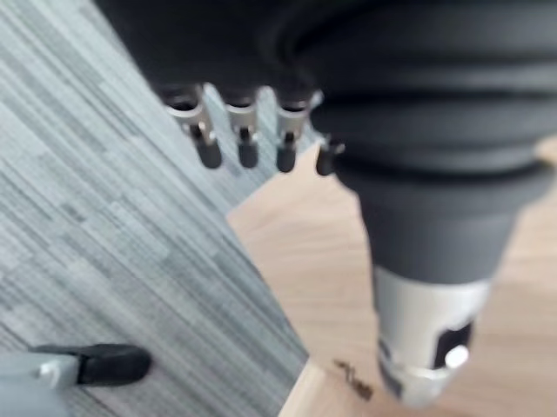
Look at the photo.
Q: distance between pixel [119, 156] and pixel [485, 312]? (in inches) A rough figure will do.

26 in

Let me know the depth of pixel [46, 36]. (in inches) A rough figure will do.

22 in

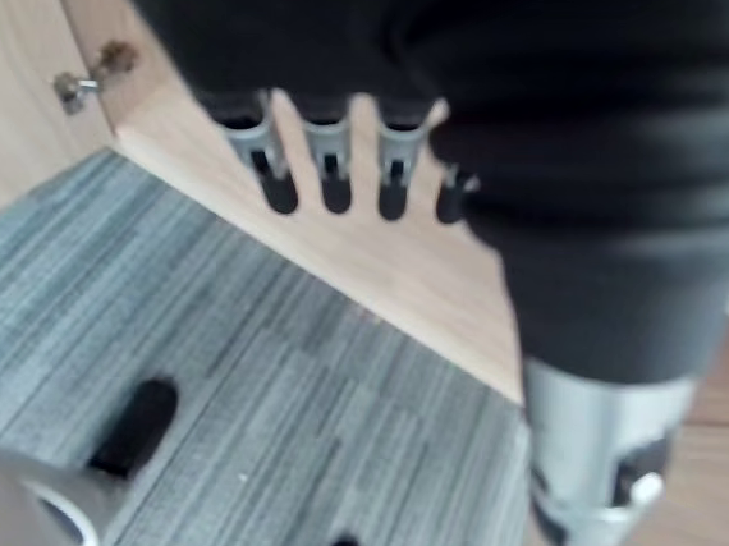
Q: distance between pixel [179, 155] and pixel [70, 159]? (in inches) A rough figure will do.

5 in

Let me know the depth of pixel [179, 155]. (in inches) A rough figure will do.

22 in

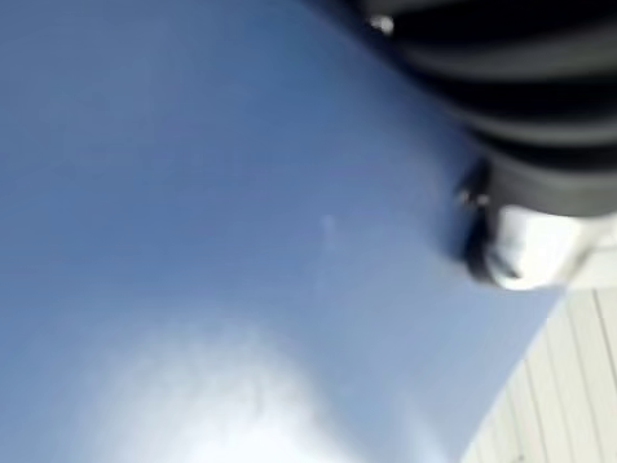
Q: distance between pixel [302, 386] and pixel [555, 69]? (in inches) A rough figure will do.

6 in

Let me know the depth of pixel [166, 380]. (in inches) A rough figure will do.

5 in

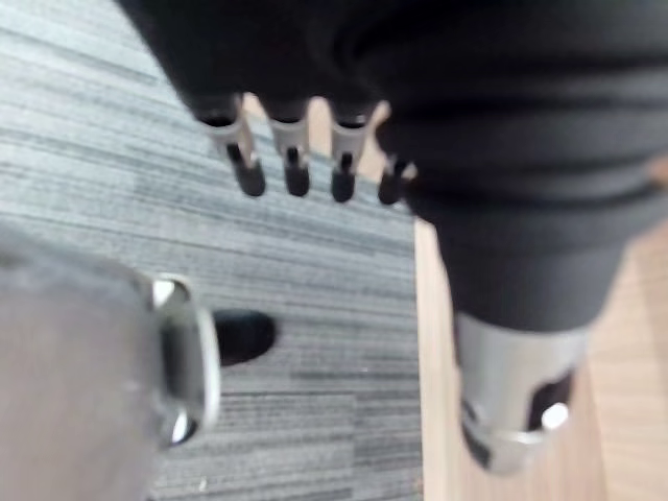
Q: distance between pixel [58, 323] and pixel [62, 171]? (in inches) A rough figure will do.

15 in

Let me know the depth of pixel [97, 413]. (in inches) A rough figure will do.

3 in

